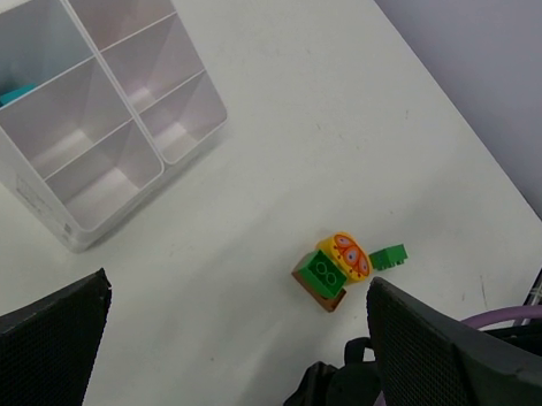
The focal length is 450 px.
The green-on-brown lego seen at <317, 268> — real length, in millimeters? around 53 millimeters
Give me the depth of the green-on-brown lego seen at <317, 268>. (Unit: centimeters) around 49.5 centimeters
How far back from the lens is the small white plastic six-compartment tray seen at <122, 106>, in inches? around 14.7 inches
